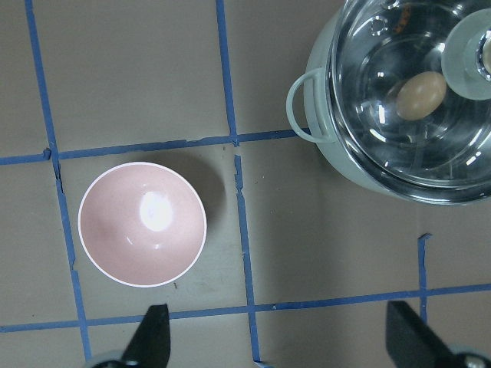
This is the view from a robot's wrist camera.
Which side of the fingers is the egg at column 422, row 93 on, and how far over? Answer in a sentence.

My estimate is 174 millimeters right.

Tell me the end-effector-frame translation to the lid at column 410, row 80. Answer in a sentence.

I'd say 168 millimeters right, 148 millimeters up and 259 millimeters forward.

how far forward must the claw go to be level with the egg at column 422, row 93
Tell me briefly.

Something like 240 millimeters.

my fingertips and the pink bowl at column 142, row 218: how far apart? Tell me briefly.

Around 344 millimeters, I'd say.

